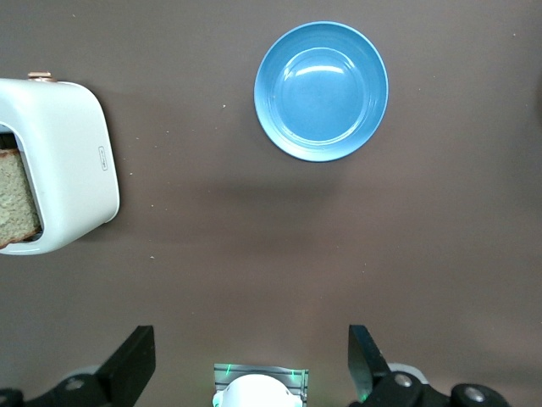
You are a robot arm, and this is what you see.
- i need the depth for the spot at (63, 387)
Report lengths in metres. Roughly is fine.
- about 0.10 m
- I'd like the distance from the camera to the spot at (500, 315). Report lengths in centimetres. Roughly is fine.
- about 61 cm
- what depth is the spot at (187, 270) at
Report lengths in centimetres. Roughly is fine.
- about 61 cm
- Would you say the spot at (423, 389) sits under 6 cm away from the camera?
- nope
